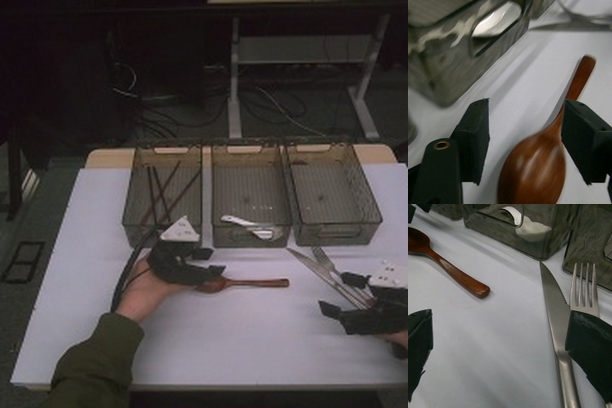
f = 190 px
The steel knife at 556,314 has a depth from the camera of 170 mm.
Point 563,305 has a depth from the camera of 177 mm.
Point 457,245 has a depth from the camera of 247 mm.
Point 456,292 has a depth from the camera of 189 mm.
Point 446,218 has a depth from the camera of 307 mm.
